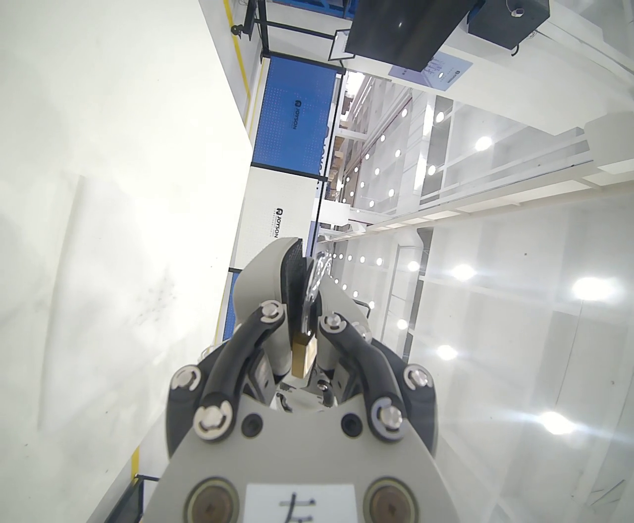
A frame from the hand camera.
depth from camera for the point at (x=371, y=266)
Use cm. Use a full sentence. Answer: The distance between the lens and the point at (x=371, y=266) is 1023.6 cm.
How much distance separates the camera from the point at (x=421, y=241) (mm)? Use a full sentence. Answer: The distance between the lens and the point at (x=421, y=241) is 8810 mm.
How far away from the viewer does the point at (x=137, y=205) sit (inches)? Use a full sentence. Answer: The z-distance from the camera to the point at (x=137, y=205) is 9.0 in.
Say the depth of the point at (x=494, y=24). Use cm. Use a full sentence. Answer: The z-distance from the camera to the point at (x=494, y=24) is 203.6 cm.
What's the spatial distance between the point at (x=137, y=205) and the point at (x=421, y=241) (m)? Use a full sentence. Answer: The distance of the point at (x=137, y=205) from the point at (x=421, y=241) is about 9.698 m.
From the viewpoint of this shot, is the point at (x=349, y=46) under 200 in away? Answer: Yes
